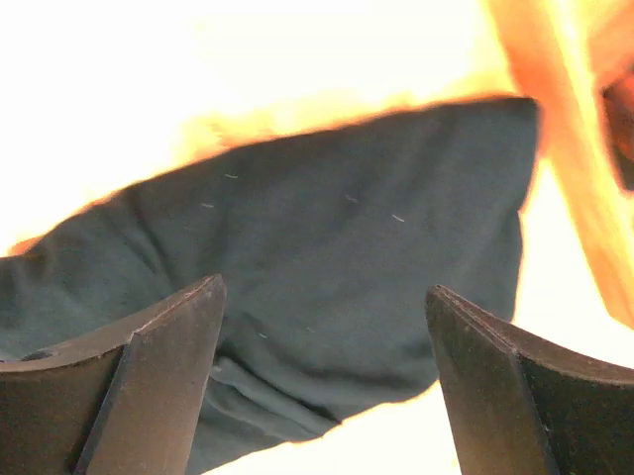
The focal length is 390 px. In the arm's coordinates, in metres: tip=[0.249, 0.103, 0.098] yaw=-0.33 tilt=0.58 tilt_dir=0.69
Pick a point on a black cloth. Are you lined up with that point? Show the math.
Black cloth: pixel (329, 230)
Where the gripper would land: (281, 228)
Offset right in the image ≈ 0.026 m
Offset up in the image ≈ -0.003 m
Image right, in the arm's axes = (cos(yaw), sin(yaw)) = (cos(-0.33), sin(-0.33)) = (0.946, -0.324)
Image up, in the arm's axes = (-sin(yaw), cos(yaw)) = (0.324, 0.946)
Move = offset right × image right + offset up × image up = 0.026 × (0.946, -0.324) + (-0.003) × (0.324, 0.946) = (0.024, -0.011) m
New position = tip + move = (0.249, 0.103) + (0.024, -0.011) = (0.273, 0.092) m
Length of the move = √(0.024² + (-0.011)²) = 0.026 m
Lined up (within 0.02 m)? 0.026 ≥ 0.02, so no
